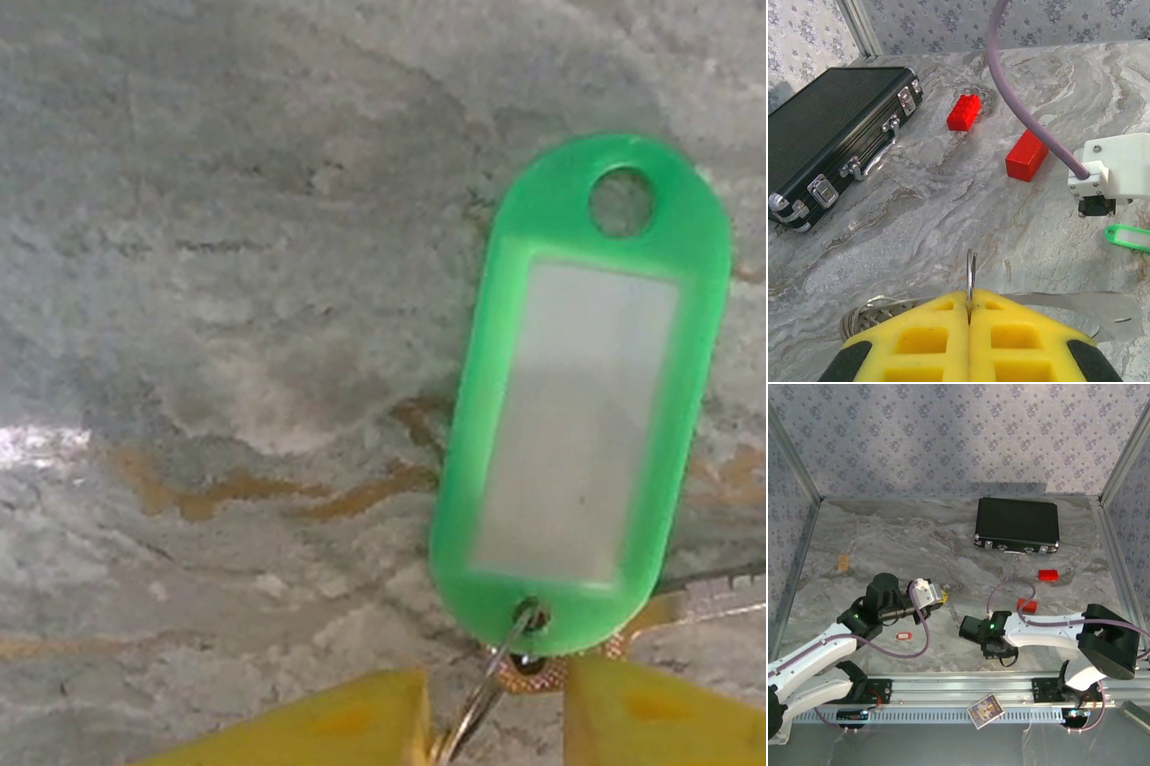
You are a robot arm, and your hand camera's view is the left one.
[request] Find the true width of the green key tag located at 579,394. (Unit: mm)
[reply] approx. 22 millimeters
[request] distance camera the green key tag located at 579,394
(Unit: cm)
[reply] approx. 9.1 centimeters
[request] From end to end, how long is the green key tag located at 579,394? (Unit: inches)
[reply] approx. 2.0 inches
